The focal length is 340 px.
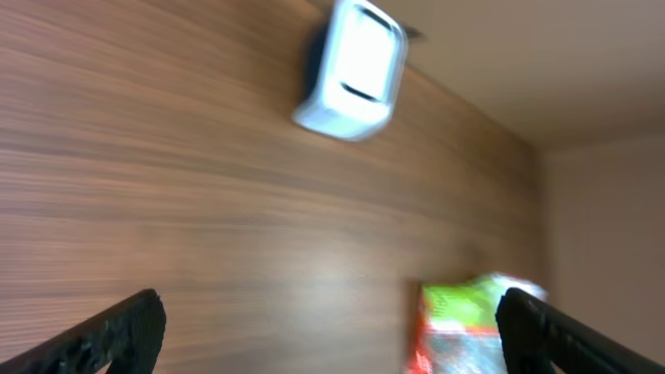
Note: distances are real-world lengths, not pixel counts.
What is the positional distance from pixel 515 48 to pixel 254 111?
0.40 m

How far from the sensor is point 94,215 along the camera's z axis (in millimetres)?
236

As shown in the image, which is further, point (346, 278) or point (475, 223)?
point (475, 223)

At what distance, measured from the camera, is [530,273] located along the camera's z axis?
28.69 inches

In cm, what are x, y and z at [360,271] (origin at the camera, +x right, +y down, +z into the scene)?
(3.2, 9.8, 39.7)

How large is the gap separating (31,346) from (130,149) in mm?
141

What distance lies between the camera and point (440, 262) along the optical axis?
1.668ft

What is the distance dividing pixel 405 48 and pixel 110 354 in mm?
516

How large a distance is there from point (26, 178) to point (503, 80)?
0.63m

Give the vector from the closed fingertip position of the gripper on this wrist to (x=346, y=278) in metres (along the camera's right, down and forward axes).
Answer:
(0.016, 0.069, 0.287)

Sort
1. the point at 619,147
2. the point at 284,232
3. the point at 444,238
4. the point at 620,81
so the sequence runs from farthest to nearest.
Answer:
the point at 619,147 → the point at 620,81 → the point at 444,238 → the point at 284,232

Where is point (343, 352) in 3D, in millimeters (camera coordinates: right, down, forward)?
(11, 178, 364)

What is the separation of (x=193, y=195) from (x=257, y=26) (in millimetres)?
190

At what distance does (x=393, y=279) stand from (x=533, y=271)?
19.14 inches

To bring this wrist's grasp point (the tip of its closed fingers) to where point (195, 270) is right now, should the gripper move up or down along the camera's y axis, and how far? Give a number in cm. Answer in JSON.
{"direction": "down", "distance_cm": 3.4}

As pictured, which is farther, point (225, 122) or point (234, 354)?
point (225, 122)

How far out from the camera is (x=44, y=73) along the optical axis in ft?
0.75

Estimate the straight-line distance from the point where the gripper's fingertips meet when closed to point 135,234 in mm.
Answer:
214

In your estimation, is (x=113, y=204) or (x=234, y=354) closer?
(x=113, y=204)

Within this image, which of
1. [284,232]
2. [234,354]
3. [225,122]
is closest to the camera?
[234,354]

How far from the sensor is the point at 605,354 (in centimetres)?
6.1

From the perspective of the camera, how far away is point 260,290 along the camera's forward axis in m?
0.31

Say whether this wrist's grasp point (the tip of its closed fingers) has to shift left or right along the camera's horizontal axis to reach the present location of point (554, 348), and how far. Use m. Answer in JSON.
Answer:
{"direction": "right", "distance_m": 0.049}

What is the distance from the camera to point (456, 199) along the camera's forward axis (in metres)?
0.56

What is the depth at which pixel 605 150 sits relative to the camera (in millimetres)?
830

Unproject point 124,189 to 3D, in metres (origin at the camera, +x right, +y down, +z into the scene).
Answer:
(-0.156, 0.001, 0.251)

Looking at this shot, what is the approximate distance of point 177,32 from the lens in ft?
0.96
